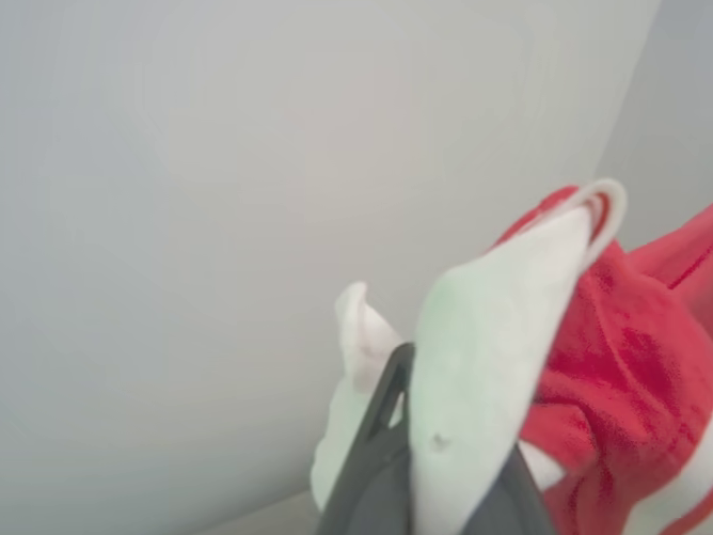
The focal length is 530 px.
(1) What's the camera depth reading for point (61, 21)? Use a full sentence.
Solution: The camera sees point (61, 21) at a depth of 30.6 cm.
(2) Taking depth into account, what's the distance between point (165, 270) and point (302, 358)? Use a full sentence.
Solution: The real-world distance between point (165, 270) and point (302, 358) is approximately 14.5 cm.
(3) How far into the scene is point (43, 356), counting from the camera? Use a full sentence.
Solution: Along the camera's viewing axis, point (43, 356) is 38.7 cm out.
